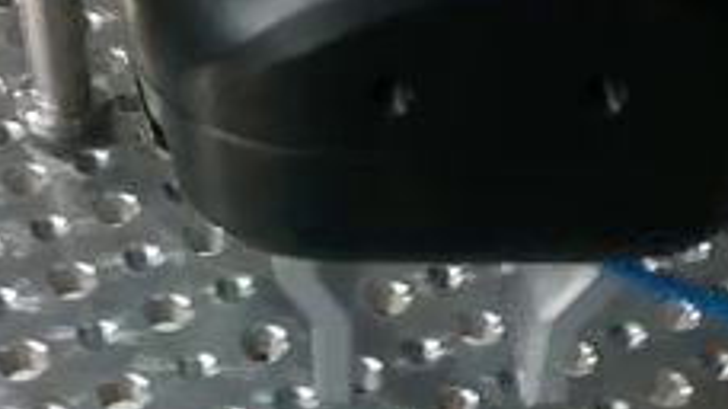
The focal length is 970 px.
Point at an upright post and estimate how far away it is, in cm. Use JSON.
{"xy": [52, 30], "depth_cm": 19.0}
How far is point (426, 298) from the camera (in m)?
0.203
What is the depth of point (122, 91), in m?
0.222
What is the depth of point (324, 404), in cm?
18.6
